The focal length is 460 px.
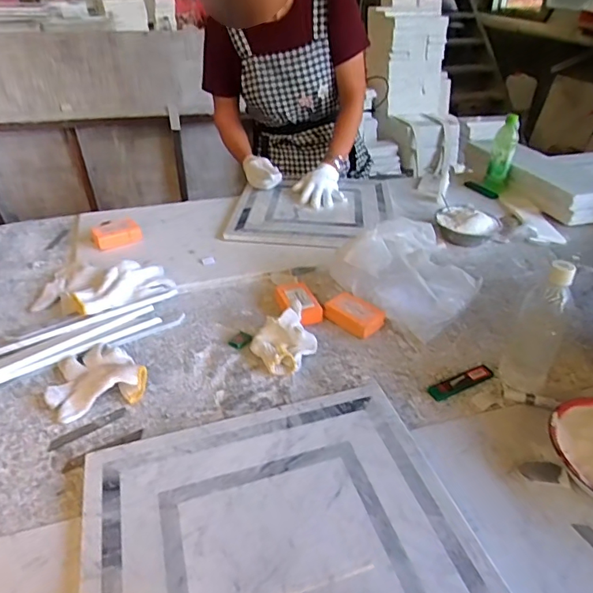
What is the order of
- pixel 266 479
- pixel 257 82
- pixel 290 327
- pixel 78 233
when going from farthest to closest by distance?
pixel 257 82, pixel 78 233, pixel 290 327, pixel 266 479

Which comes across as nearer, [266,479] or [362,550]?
[362,550]

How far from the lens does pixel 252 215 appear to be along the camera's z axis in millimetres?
1105

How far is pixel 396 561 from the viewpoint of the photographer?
467mm

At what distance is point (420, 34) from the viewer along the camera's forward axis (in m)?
2.051

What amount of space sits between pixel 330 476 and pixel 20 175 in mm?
1820

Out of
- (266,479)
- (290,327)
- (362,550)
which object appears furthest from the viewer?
(290,327)

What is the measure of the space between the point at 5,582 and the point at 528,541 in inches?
21.30

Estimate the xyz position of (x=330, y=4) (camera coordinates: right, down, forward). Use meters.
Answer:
(0.085, -0.727, 1.144)

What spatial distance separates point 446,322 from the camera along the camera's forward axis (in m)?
0.801

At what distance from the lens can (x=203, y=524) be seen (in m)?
0.497

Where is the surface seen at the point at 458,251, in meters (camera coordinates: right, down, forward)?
(0.354, -0.099, 1.001)

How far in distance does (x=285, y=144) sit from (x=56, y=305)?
0.780 m

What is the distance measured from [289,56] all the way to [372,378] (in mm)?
878

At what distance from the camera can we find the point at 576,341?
0.751m

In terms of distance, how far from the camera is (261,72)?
1201mm

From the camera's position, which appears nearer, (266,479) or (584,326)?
(266,479)

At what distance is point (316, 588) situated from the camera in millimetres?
445

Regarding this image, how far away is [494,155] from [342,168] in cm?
39.8

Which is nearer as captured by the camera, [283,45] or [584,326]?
[584,326]

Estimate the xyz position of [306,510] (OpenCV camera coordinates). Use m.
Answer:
(0.011, 0.237, 0.510)

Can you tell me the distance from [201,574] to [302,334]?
1.189ft

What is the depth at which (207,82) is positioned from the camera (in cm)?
131.1
